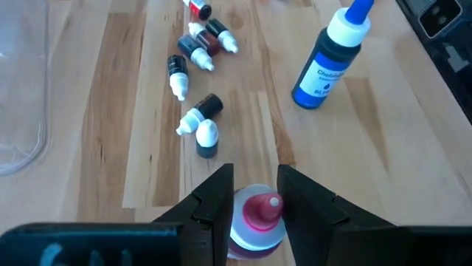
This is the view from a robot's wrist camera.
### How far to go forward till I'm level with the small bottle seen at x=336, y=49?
9.9 centimetres ahead.

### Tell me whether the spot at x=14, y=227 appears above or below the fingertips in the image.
In the image, the spot at x=14, y=227 is below the fingertips.

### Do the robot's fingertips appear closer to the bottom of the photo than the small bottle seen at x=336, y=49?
Yes.

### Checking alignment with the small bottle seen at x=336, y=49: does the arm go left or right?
Looks like right.

